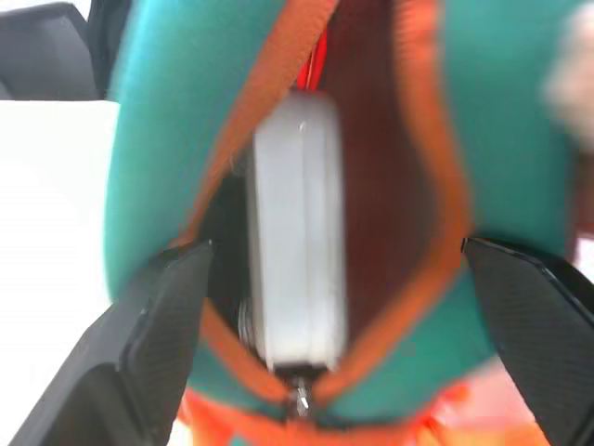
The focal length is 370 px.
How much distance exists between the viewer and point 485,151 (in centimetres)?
8.1

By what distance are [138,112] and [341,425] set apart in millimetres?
110

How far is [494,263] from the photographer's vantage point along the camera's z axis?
0.262 feet

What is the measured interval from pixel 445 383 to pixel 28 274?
39.2 cm

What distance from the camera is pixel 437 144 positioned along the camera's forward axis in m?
0.085

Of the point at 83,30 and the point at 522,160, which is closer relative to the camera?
the point at 522,160

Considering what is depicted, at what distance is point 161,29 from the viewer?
0.067 m

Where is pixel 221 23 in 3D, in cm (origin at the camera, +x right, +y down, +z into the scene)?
(-1.4, -3.7, 6.7)

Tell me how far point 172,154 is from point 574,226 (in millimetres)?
94

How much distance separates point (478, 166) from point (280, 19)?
0.175ft

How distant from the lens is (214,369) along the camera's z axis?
0.351ft

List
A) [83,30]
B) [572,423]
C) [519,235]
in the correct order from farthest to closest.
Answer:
1. [83,30]
2. [519,235]
3. [572,423]

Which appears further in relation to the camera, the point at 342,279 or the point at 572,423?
the point at 342,279

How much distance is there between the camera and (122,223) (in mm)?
79

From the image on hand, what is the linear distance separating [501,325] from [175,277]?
0.232 ft

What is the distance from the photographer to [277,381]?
0.114m

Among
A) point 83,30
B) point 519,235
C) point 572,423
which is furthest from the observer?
point 83,30

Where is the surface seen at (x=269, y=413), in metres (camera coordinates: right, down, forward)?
(-0.009, 0.061, 0.116)

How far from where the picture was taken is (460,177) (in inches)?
3.39

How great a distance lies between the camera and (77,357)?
0.183ft

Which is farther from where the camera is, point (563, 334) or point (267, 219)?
point (267, 219)

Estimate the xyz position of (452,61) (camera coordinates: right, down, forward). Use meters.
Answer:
(0.032, -0.033, 0.074)

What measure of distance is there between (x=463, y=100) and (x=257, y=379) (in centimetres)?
9.5
